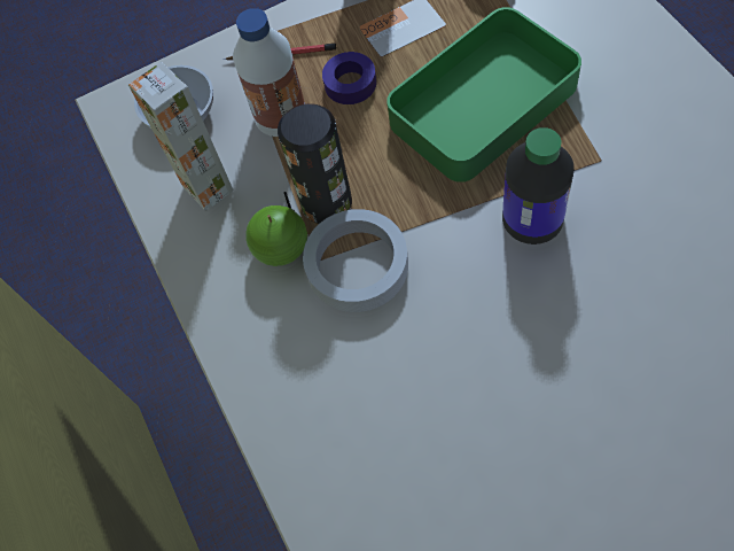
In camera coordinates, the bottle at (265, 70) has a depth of 82.6 centimetres.
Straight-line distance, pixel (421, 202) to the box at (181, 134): 24.7 centimetres.
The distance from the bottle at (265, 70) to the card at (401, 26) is 21.8 centimetres.
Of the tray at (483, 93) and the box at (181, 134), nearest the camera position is the box.
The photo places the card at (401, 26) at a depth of 97.1 centimetres.
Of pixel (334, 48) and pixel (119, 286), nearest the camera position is pixel (334, 48).
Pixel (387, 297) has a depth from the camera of 80.6 centimetres.
